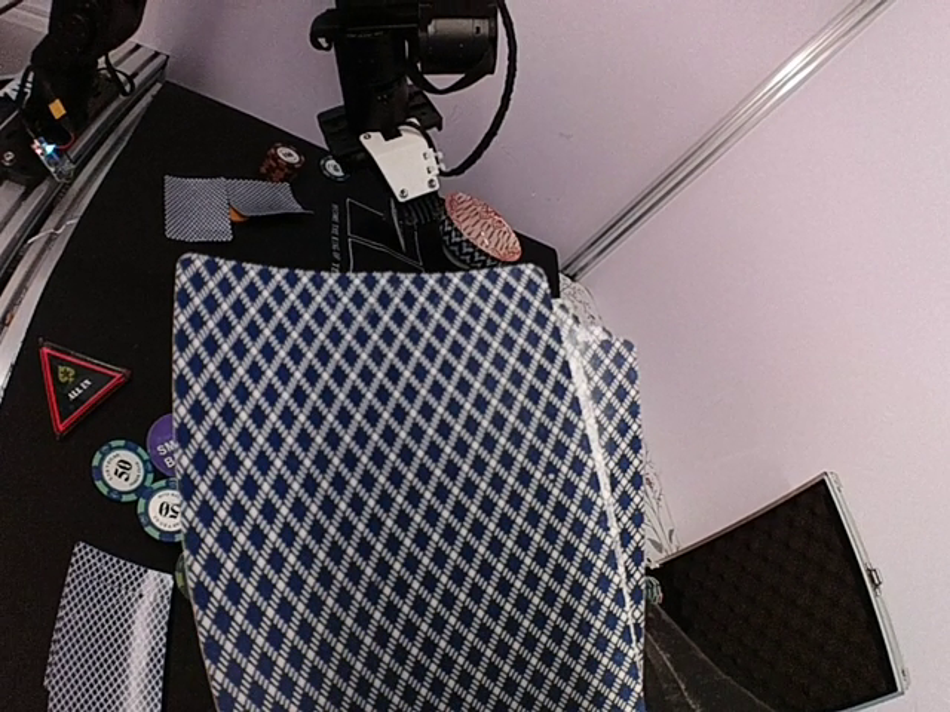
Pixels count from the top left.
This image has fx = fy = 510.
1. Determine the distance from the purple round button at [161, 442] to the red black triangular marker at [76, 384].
6.9 cm
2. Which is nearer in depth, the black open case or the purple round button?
the purple round button
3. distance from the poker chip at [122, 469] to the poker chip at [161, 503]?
3.3 cm
